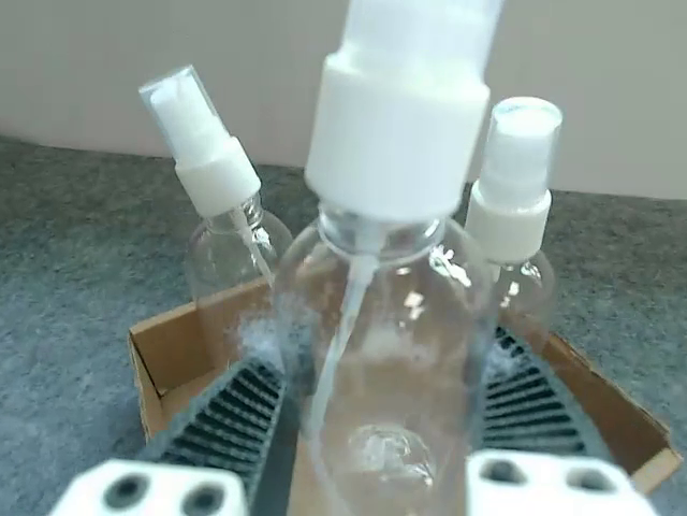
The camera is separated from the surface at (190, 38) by 13.4in.
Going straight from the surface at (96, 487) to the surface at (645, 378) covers 9.4in.
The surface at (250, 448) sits 3.5in from the camera.
